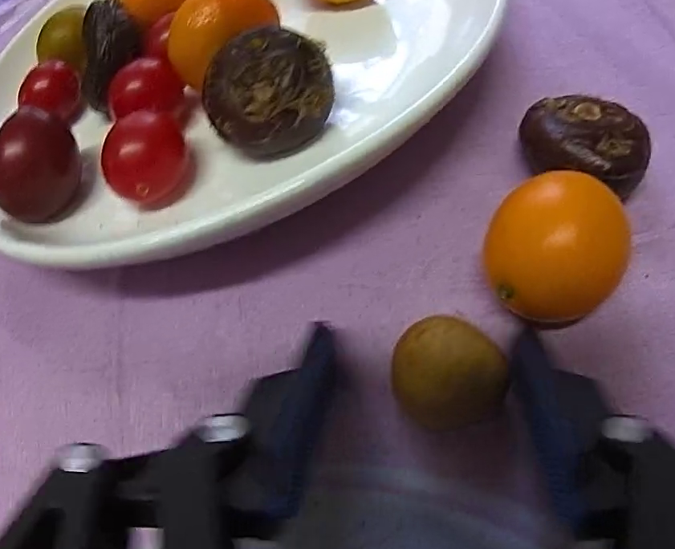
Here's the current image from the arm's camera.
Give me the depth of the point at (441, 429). 0.107 metres
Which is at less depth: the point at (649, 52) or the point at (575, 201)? The point at (575, 201)
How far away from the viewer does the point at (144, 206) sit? 0.162 metres
